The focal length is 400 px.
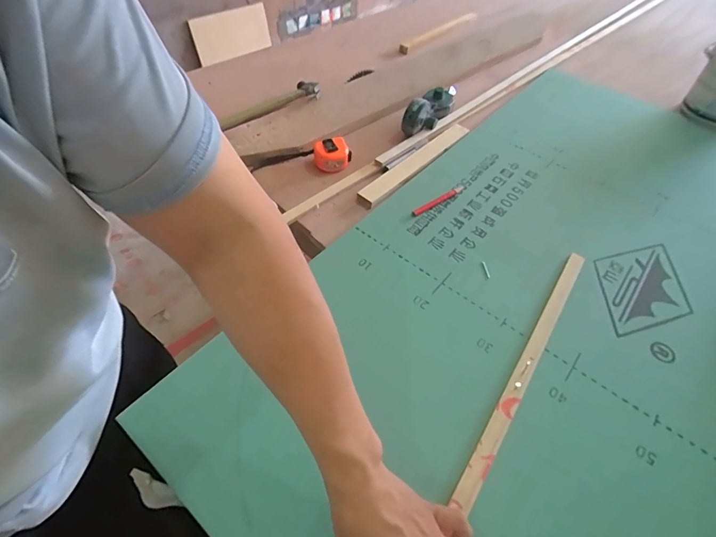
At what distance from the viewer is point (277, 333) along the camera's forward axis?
299 mm

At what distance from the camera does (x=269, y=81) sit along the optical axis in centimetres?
161.9

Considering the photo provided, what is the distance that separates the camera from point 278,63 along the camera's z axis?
1.612 metres

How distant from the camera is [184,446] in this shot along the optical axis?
429 millimetres

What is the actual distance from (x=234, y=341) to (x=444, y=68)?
3.293ft

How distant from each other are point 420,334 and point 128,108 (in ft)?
1.406

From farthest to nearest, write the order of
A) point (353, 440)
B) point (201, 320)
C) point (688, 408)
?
point (201, 320) > point (688, 408) > point (353, 440)

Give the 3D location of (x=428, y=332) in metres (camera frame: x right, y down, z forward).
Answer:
(0.097, 0.087, 0.545)

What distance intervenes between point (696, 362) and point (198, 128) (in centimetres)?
65.2

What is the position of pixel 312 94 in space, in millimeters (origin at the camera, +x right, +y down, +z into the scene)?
(-93, -359, 824)

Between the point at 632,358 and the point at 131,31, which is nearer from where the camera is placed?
the point at 131,31

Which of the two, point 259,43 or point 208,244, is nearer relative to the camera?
point 208,244

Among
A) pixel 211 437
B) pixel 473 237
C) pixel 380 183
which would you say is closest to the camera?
pixel 211 437

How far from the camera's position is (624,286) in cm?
61.0

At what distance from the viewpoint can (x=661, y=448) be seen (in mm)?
460

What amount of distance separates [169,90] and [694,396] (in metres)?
0.645

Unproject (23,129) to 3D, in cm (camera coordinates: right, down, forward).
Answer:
(-16.2, -6.7, 19.3)

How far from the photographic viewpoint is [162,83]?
223 millimetres

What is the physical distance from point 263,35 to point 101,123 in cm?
192.8

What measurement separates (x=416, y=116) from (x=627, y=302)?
0.478 meters

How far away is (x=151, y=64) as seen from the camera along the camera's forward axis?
0.217 m

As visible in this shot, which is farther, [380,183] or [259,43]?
[259,43]

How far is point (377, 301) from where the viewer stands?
57.2cm
